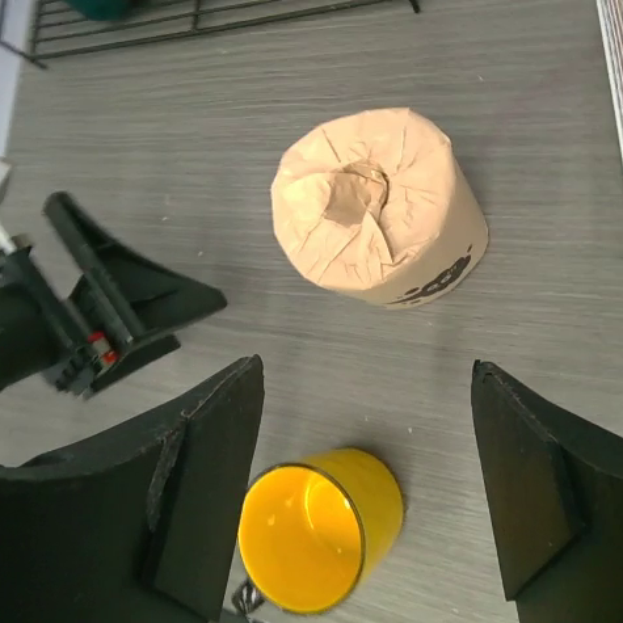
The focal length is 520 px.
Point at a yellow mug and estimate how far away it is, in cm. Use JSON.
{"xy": [323, 517], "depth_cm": 36.9}
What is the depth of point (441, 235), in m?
0.268
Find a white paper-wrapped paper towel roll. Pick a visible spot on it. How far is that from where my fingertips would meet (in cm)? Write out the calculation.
Where the fingertips would meet: at (363, 376), depth ≈ 14.9 cm
White paper-wrapped paper towel roll: at (378, 219), depth ≈ 27.0 cm
Forward = object depth − fingertip depth = 27.0 − 14.9 = 12.1 cm
Right of the fingertips ≈ 0.6 cm
Down from the fingertips ≈ -6.7 cm
Total distance = √(forward² + right² + down²) = √(12.1² + 0.6² + (-6.7)²) = 13.8 cm
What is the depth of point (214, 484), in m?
0.108
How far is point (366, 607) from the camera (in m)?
0.369
